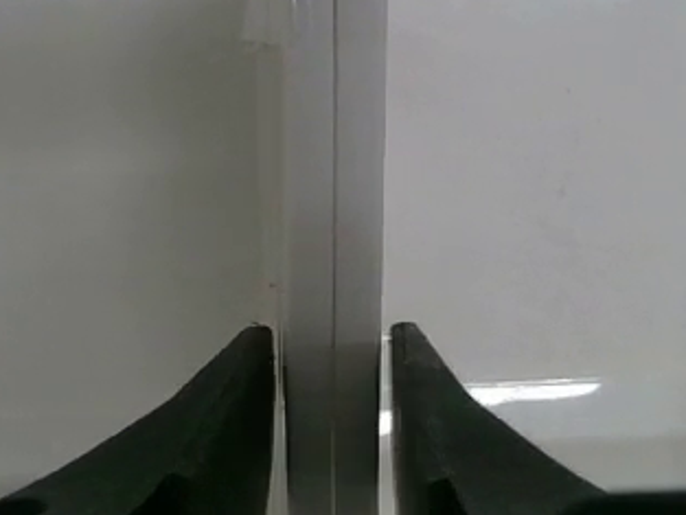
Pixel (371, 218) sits 12 cm from the camera.
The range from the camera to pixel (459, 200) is 22 cm.
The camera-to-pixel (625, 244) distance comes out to 23 cm.
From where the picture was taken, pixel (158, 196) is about 21 cm away.
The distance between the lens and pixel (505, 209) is 22 cm.
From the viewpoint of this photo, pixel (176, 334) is 22 cm away.
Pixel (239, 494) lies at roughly 11 cm from the camera.
